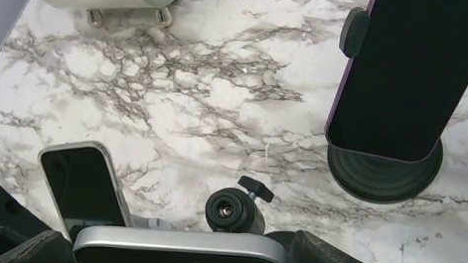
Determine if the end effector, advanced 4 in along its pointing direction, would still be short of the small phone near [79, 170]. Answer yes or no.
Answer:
yes
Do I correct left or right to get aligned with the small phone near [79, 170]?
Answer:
Measured against the claw, the small phone near [79, 170] lies left.
